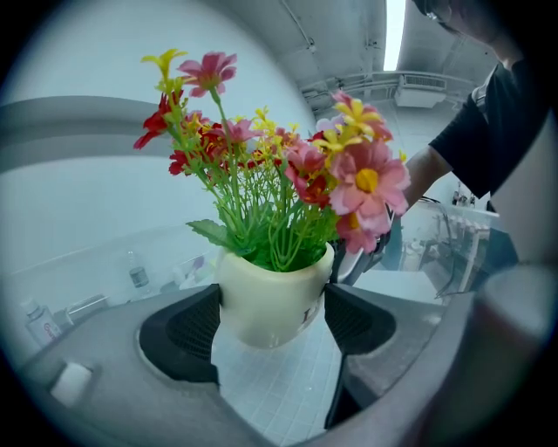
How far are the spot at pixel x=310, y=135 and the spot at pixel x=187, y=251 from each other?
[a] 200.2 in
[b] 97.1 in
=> [b] 97.1 in
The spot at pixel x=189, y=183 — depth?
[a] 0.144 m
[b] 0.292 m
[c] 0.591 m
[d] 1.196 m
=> [c] 0.591 m
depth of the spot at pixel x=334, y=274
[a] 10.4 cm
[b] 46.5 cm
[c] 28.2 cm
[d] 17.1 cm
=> [a] 10.4 cm
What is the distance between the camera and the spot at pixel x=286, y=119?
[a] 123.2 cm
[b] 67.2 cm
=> [a] 123.2 cm
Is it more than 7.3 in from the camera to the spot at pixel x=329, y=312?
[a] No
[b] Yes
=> [a] No
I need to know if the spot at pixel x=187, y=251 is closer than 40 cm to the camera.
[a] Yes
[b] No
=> [b] No
